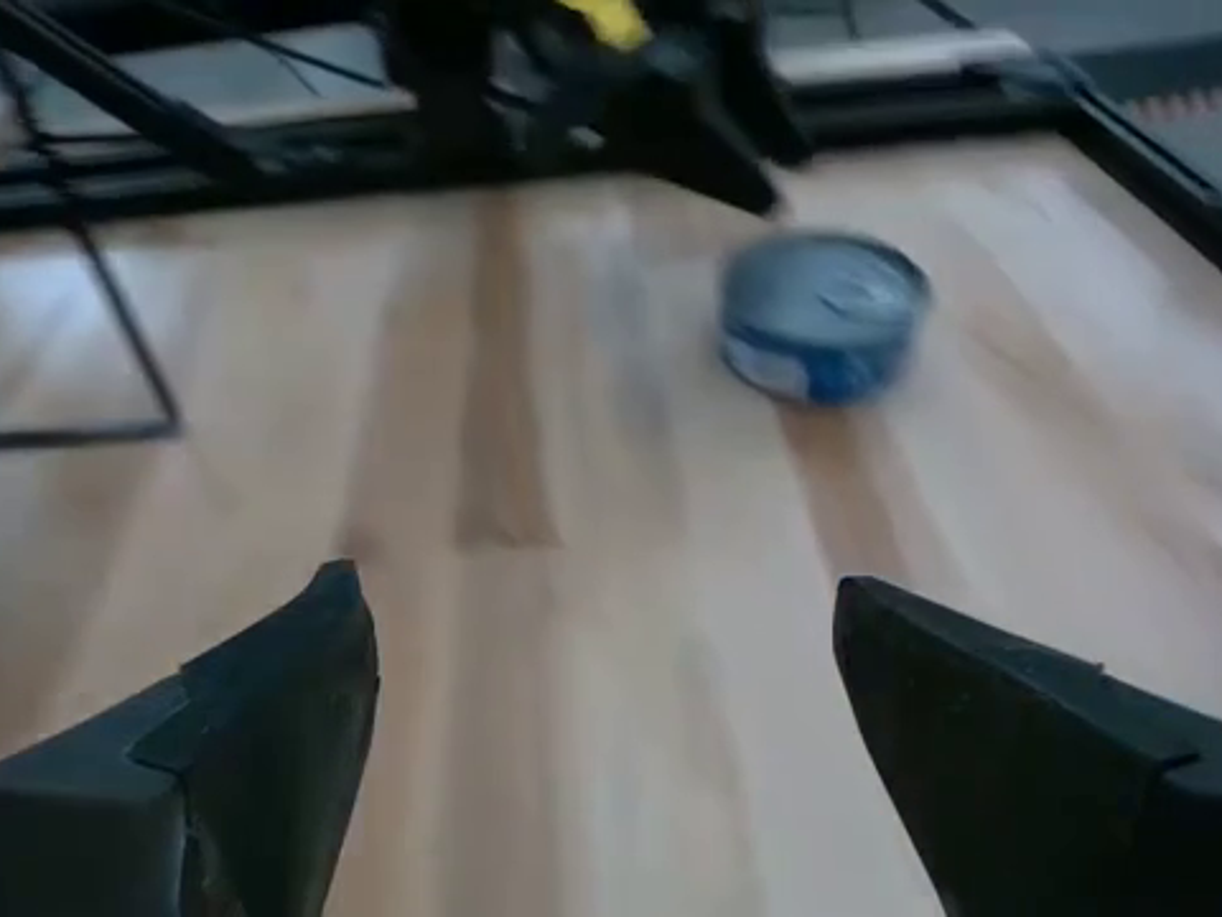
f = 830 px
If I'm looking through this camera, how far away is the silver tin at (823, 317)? The depth is 33.7 cm.
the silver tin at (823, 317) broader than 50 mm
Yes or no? yes
